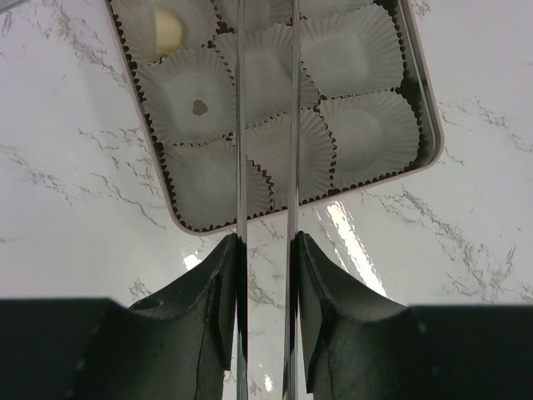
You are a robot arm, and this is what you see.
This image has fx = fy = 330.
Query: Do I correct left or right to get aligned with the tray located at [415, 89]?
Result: That's right.
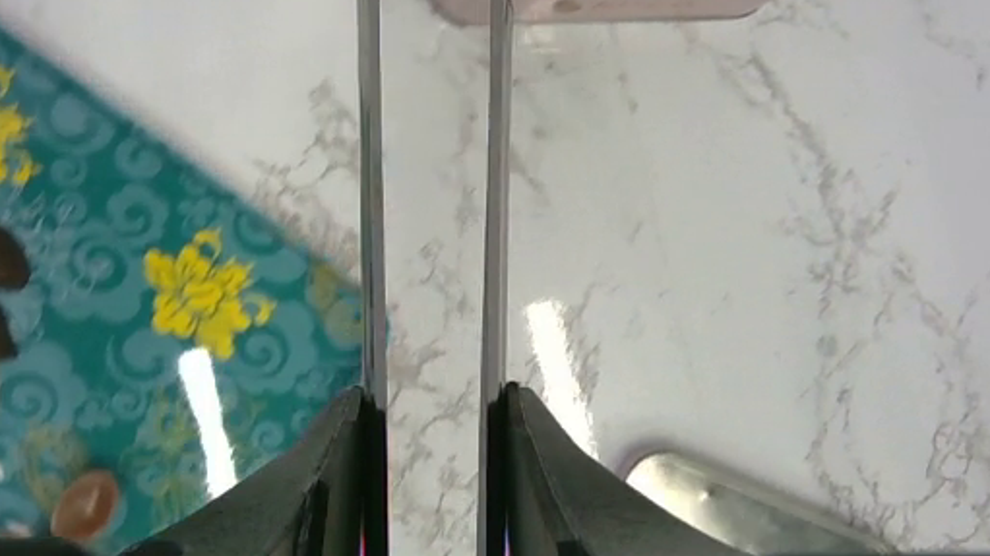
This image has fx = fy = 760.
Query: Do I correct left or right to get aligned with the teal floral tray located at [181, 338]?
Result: That's left.
